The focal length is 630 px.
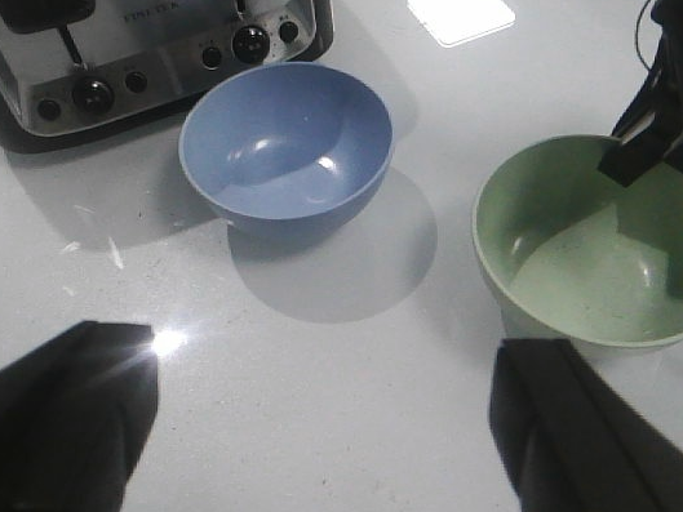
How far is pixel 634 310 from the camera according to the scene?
1.200ft

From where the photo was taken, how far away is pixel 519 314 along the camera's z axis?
32.6cm

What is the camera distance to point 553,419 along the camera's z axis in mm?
86

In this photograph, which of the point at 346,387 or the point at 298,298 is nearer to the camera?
the point at 346,387

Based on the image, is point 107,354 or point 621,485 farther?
point 107,354

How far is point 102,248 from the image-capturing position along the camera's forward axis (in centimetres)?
41.7

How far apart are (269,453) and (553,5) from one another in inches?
17.14

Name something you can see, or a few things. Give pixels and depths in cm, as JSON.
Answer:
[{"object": "green bowl", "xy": [604, 244], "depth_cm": 38.7}, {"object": "blue bowl", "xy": [284, 160], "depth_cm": 44.7}]

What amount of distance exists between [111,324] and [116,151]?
39.1 cm

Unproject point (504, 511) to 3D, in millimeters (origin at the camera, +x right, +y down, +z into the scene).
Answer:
(79, 124, 318)

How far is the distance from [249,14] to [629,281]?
304mm

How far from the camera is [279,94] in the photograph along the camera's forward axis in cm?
43.5

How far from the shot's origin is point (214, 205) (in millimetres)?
363

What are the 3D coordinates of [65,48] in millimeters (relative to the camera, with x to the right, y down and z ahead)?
(-176, -133, 400)

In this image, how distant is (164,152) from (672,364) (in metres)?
0.357

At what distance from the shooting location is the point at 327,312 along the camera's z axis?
383 millimetres

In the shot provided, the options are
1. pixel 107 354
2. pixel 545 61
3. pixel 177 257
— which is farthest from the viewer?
pixel 545 61

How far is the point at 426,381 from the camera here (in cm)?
35.7
